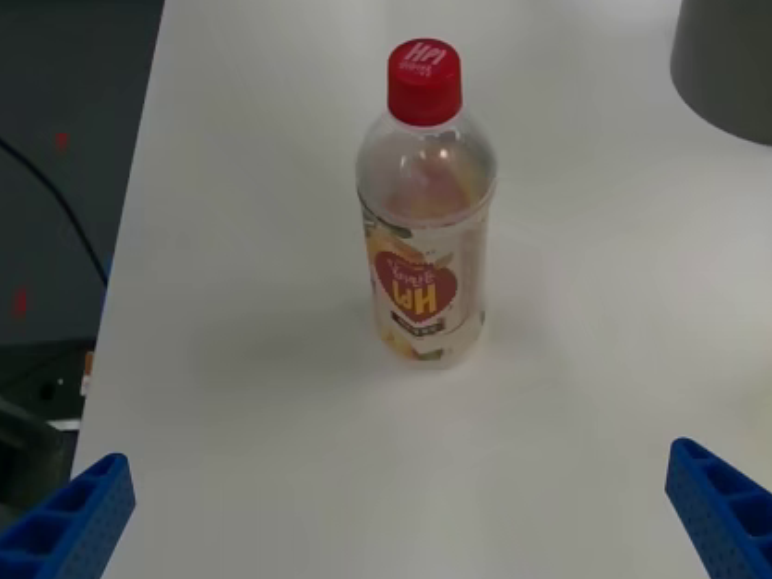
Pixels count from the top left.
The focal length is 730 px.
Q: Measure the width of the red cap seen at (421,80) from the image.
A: 2.8 centimeters
